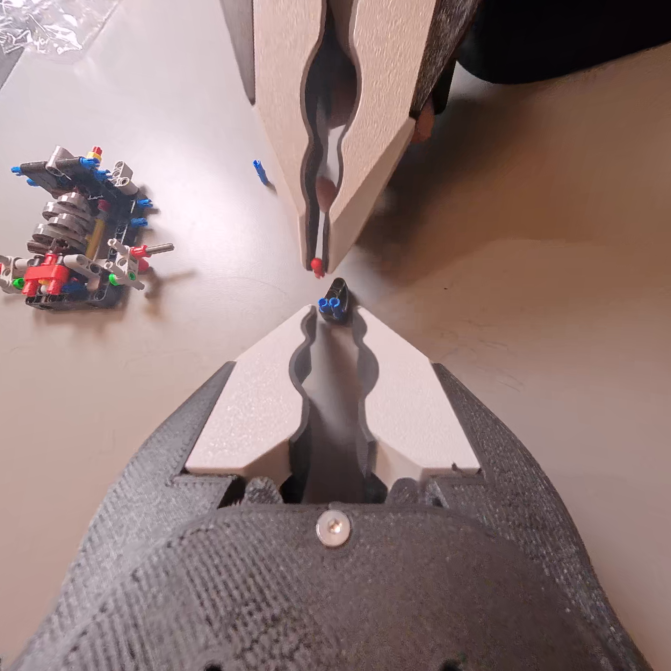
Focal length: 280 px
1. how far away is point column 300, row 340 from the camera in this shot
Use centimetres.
10.6 cm
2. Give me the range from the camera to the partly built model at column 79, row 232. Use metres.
0.171 m
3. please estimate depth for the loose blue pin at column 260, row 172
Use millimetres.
183 mm
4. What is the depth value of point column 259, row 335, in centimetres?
16.1 cm
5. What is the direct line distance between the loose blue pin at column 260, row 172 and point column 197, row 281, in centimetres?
8.2 cm
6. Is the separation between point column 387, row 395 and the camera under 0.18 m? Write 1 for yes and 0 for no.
1
